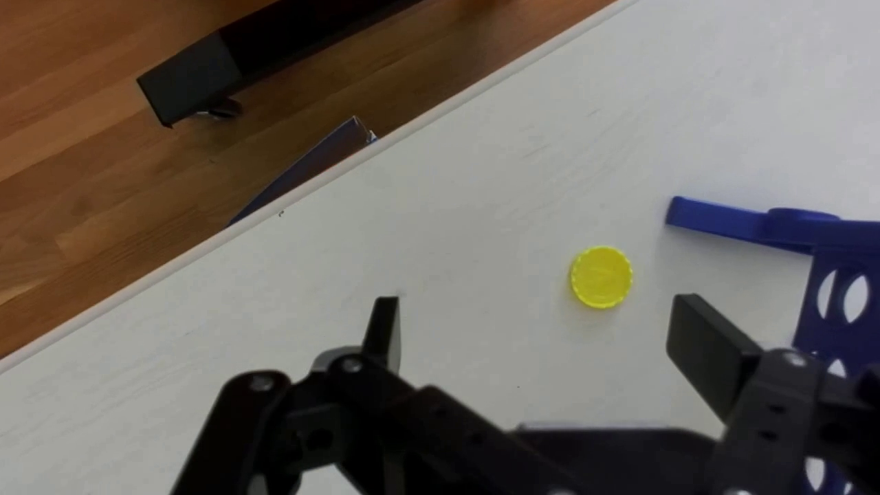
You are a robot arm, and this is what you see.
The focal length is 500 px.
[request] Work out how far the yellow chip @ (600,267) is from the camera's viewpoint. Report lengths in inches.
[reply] 10.1in, roughly.
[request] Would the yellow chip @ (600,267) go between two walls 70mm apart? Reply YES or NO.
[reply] YES
